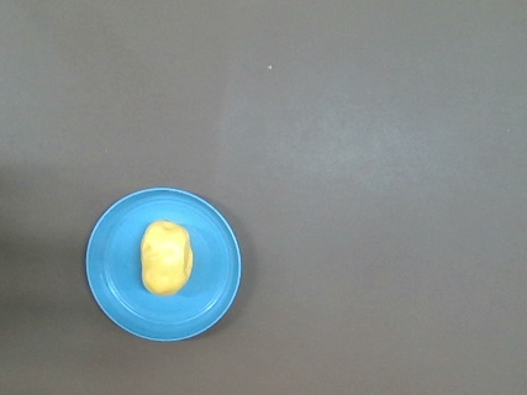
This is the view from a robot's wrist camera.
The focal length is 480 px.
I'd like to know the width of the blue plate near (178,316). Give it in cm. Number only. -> 19.6
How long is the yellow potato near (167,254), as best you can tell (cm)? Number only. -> 9.2
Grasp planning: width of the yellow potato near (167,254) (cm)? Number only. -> 6.1
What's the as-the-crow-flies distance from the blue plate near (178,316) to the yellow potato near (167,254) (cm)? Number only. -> 9.7
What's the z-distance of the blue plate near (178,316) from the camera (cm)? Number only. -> 63.3
